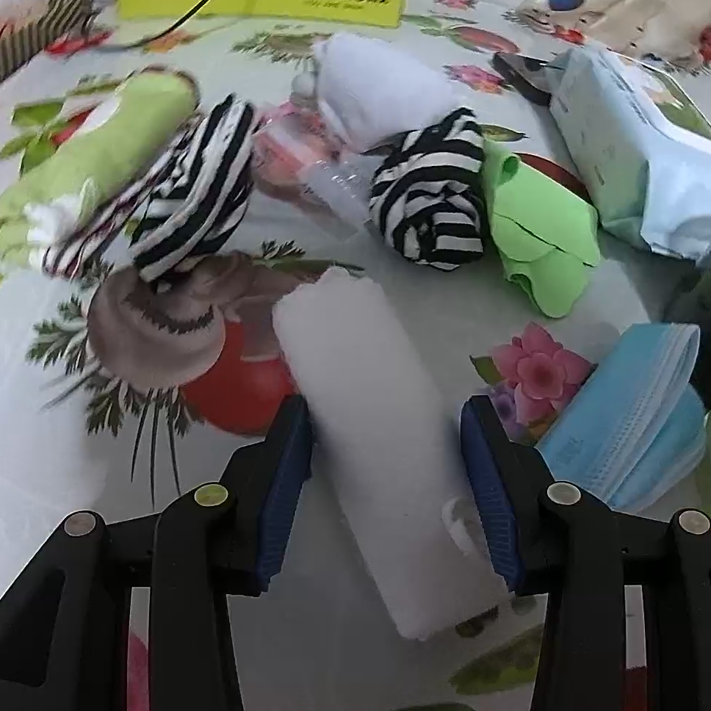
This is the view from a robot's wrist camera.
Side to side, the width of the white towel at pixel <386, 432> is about 3.6 centimetres.
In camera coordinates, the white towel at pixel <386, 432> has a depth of 11.2 centimetres.
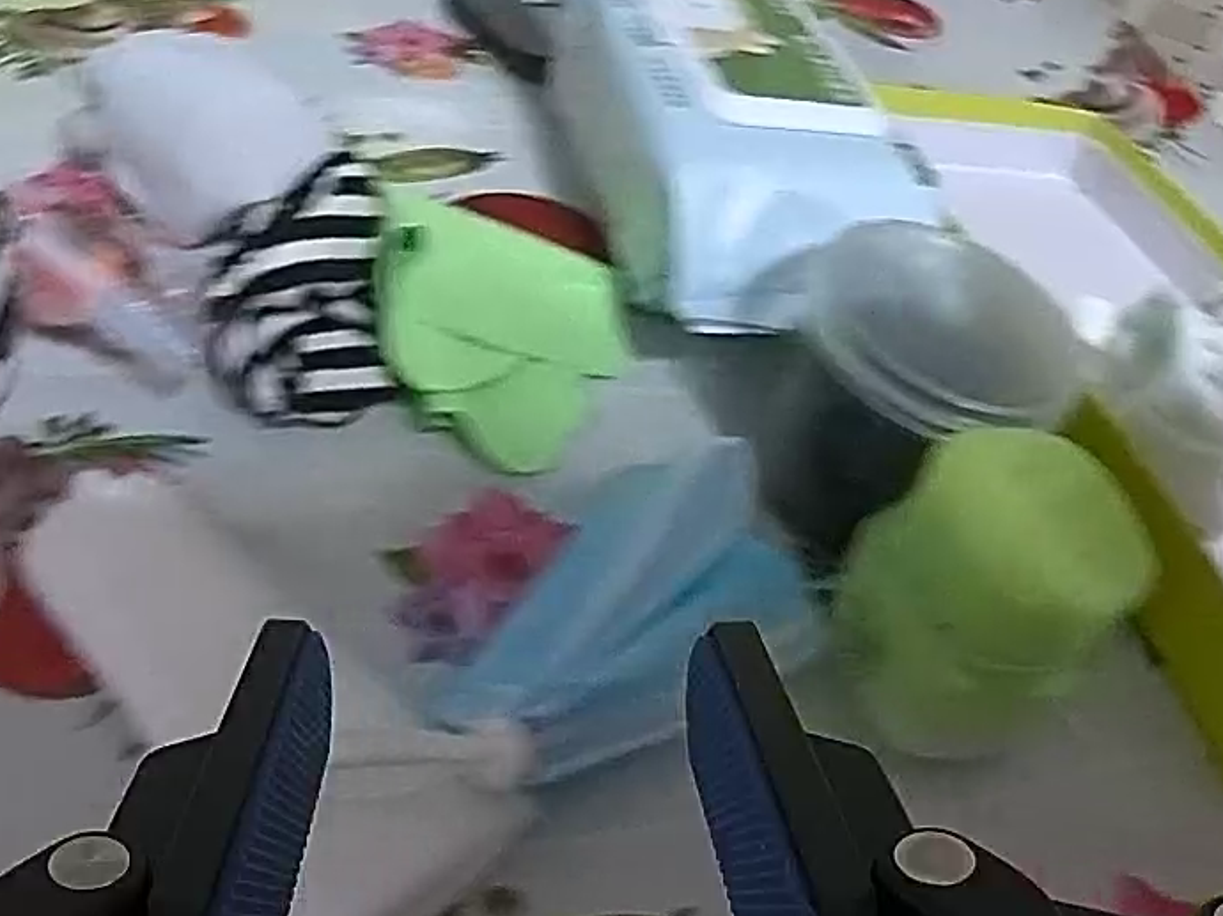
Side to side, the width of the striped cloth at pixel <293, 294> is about 3.9 centimetres.
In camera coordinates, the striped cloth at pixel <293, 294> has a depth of 24.5 centimetres.
